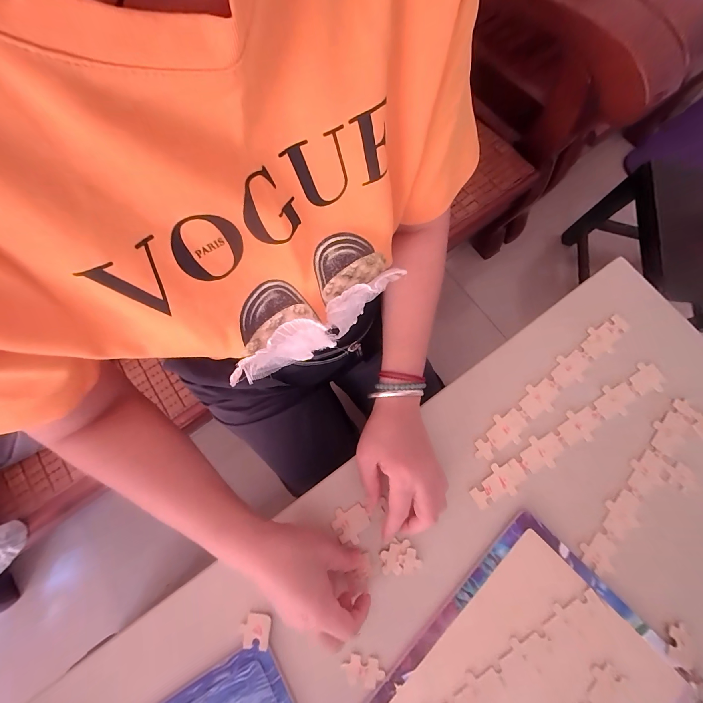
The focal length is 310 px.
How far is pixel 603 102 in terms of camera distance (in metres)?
0.492

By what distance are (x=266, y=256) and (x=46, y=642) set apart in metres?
1.124

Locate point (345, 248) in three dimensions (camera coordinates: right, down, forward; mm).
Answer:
(-5, -81, 243)

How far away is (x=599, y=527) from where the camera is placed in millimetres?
332

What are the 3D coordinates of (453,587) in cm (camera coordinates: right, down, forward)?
(10.4, 23.9, 31.5)

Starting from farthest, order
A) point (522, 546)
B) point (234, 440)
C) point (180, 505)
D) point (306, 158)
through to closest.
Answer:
1. point (234, 440)
2. point (522, 546)
3. point (180, 505)
4. point (306, 158)

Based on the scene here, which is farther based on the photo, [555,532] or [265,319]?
[555,532]

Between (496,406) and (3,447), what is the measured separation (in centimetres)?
72.9

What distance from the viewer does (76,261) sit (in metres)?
0.148

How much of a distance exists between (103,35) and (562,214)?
153.7cm

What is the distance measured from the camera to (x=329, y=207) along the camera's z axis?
0.222 meters

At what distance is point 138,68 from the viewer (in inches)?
4.57

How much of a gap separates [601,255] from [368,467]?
93.1cm

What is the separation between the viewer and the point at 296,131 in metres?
0.176

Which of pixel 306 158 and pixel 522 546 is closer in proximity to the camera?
pixel 306 158

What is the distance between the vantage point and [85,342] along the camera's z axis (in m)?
0.184

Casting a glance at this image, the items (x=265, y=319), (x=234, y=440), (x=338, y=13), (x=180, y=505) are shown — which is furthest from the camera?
(x=234, y=440)

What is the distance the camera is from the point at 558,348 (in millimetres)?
377

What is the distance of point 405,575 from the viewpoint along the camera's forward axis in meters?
0.319

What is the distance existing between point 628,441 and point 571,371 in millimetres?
96

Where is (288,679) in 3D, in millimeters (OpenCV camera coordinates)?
(-60, 315, 298)

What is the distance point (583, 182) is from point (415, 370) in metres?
1.361
